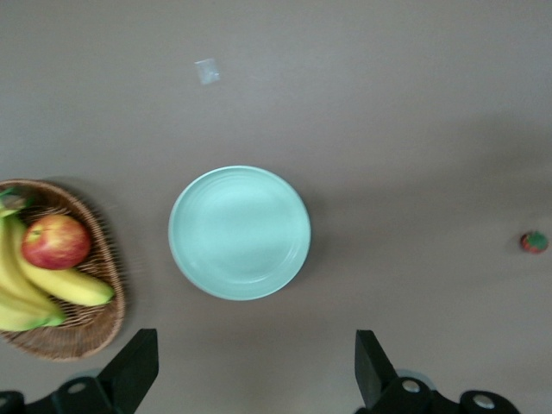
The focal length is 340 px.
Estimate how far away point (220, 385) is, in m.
0.560
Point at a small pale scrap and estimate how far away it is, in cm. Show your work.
Pixel: (208, 71)
Edges: (204, 59), (211, 82)
Span in the image = √((211 − 204)² + (82 − 59)²) = 24 px
Physical span ≈ 3.1 cm
Depth = focal length × physical span / span in the image = 340 × 3.1 / 24 = 43.9 cm
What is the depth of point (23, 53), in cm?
44.0
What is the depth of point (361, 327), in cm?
53.6
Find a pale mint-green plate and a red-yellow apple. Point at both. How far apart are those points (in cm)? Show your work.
Pale mint-green plate: at (240, 224), depth ≈ 49.2 cm
Red-yellow apple: at (56, 241), depth ≈ 42.5 cm
Offset in the image plane ≈ 22.9 cm
Depth offset = 49.2 − 42.5 = 6.7 cm
Total distance = √(offset in the image plane² + depth offset²) = √(22.9² + 6.7²) = 23.9 cm
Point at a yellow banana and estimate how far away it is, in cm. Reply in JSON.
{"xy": [70, 285], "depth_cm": 46.1}
